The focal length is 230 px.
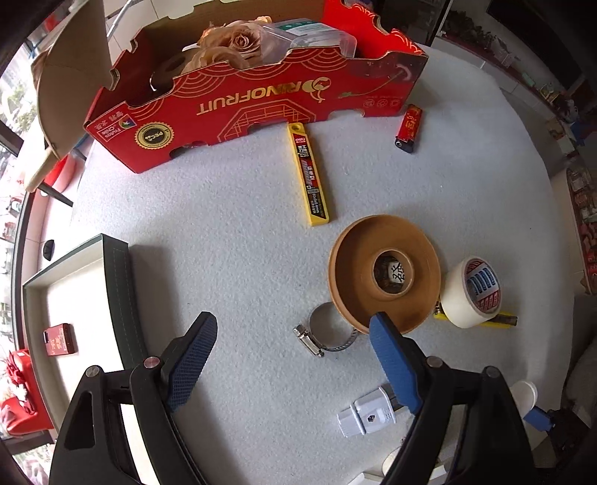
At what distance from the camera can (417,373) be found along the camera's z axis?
0.060 m

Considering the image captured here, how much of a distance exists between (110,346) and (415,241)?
0.271 meters

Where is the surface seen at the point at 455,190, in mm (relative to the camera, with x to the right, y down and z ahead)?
(162, -64, 181)

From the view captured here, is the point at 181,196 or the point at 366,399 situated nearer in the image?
the point at 366,399

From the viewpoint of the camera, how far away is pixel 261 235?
0.565ft

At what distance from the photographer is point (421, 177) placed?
0.183m

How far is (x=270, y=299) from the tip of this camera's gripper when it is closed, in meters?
0.036

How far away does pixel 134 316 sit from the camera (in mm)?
152

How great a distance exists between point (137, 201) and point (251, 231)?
0.404ft

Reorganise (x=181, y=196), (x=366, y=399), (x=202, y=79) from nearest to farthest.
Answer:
(x=202, y=79) → (x=366, y=399) → (x=181, y=196)

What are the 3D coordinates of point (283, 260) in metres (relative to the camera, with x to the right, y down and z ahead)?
(-0.007, 0.005, 0.168)

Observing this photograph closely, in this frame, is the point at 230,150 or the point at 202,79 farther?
the point at 230,150

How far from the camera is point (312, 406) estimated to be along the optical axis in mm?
146

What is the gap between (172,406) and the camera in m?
0.053

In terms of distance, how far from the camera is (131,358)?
0.127 m

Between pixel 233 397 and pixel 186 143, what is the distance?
0.217 metres

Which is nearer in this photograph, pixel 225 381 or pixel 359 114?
pixel 225 381

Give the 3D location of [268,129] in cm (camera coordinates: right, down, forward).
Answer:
(-2.3, -11.8, 19.4)

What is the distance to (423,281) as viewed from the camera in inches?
5.67

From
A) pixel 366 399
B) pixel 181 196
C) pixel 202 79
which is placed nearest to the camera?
pixel 202 79

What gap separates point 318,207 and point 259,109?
9.7cm

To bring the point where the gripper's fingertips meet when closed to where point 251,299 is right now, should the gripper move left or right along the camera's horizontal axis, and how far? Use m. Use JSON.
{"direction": "left", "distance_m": 0.030}

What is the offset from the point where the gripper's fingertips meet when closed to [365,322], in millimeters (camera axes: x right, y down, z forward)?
(45, 7, 3)

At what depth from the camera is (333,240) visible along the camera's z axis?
6.75 inches

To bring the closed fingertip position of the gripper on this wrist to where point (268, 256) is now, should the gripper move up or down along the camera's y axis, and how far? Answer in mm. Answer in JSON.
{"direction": "up", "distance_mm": 33}

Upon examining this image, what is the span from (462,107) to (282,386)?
0.405 meters

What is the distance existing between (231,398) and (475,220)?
27.4cm
